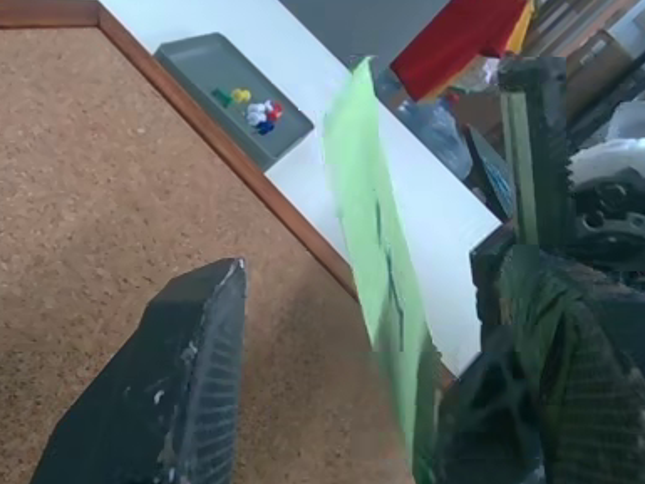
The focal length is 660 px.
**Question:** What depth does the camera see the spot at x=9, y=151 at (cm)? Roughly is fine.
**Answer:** It's about 22 centimetres away.

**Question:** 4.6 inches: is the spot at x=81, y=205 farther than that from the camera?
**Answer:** Yes.

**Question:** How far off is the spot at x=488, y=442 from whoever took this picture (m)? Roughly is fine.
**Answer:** Maybe 0.11 metres.

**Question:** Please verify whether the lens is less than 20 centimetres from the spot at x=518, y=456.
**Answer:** Yes.

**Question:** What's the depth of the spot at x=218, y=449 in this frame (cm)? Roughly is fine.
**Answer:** 8 centimetres or so.

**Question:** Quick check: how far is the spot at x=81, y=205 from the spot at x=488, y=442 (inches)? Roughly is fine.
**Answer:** Somewhere around 7 inches.

